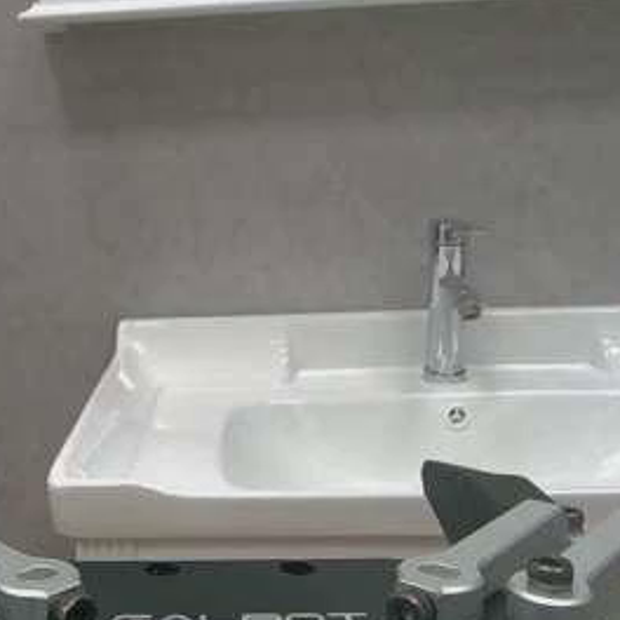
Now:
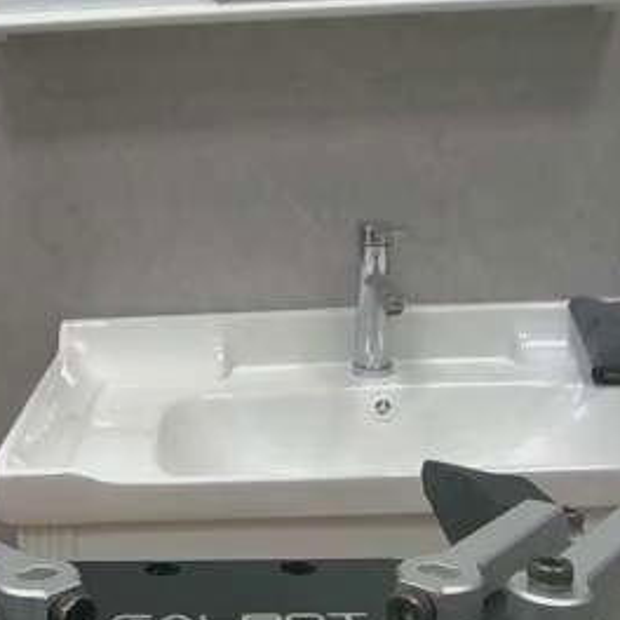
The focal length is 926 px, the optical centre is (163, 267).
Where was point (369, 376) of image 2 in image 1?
[442, 383]
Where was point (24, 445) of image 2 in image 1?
[82, 453]
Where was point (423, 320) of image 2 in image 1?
[501, 324]
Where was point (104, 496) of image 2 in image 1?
[168, 510]
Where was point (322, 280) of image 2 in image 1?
[394, 281]
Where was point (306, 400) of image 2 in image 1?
[375, 407]
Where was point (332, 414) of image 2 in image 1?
[403, 423]
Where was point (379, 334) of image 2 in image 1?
[452, 338]
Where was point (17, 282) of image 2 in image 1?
[74, 281]
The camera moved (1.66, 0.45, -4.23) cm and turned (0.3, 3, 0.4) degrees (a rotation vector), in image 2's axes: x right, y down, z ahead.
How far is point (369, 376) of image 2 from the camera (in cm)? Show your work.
Match in image 1: (442, 383)
Lens distortion: small
With the camera's turn undone = (442, 383) rotated by (-0.3, -3, -0.4) degrees = (391, 384)
Disparity in x = 391 - 369 = 22 px
Pixels from centre = 391 - 163 = 228 px
Depth = (focal length · move right - pixels from centre · move ahead) / disparity = (926 · 1.66 - 228 · (-4.23)) / 22 = (1537.16 - (-964.44)) / 22 = 2501.6 / 22 = 113.7 cm
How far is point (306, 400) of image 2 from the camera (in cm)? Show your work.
Match in image 1: (375, 407)
Lens distortion: small
With the camera's turn undone = (375, 407) rotated by (-0.3, -3, -0.4) degrees = (326, 409)
Disparity in x = 326 - 306 = 20 px
Pixels from centre = 326 - 163 = 163 px
Depth = (focal length · move right - pixels from centre · move ahead) / disparity = (926 · 1.66 - 163 · (-4.23)) / 20 = (1537.16 - (-689.49)) / 20 = 2226.65 / 20 = 111.3 cm
